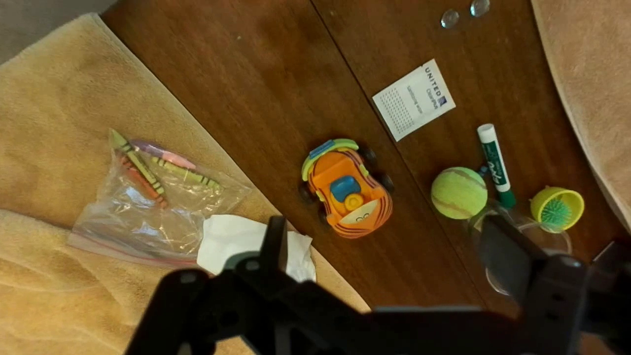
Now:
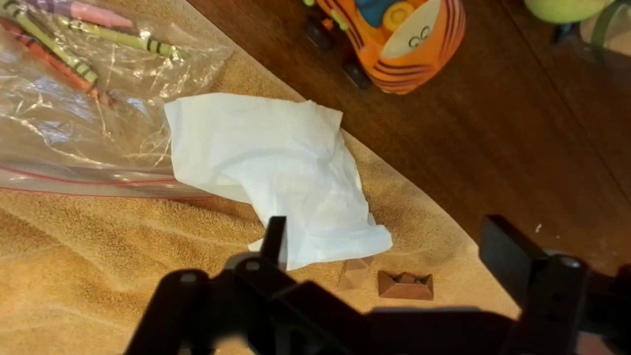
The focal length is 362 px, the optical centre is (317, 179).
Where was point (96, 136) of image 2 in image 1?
[154, 228]
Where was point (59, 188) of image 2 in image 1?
[121, 256]
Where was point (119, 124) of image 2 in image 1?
[170, 222]
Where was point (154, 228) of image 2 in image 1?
hidden
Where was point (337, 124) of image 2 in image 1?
[307, 245]
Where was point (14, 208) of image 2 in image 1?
[86, 263]
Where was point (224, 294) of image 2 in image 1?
on the gripper
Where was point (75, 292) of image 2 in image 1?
[96, 320]
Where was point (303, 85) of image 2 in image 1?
[291, 215]
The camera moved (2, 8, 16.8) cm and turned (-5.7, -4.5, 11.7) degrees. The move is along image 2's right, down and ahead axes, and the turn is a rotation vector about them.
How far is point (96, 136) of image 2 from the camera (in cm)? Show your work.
Match in image 1: (154, 228)
Lens distortion: small
Without the rotation = (154, 228) rotated by (5.7, 4.5, -11.7) degrees = (198, 219)
Shift in x = 198 - 96 = 102 px
Pixels from centre = 198 - 317 = -119 px
Depth = (focal length · move right - pixels from centre · move ahead) / shift = (362 · 2 - (-119) · 16.8) / 102 = (724 - (-1999.2)) / 102 = 2723.2 / 102 = 26.7 cm
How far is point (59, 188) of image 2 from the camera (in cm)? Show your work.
Match in image 1: (121, 256)
Lens distortion: small
Without the rotation = (121, 256) rotated by (5.7, 4.5, -11.7) degrees = (174, 250)
Shift in x = 174 - 59 = 115 px
Pixels from centre = 174 - 317 = -143 px
Depth = (focal length · move right - pixels from centre · move ahead) / shift = (362 · 2 - (-143) · 16.8) / 115 = (724 - (-2402.4)) / 115 = 3126.4 / 115 = 27.2 cm
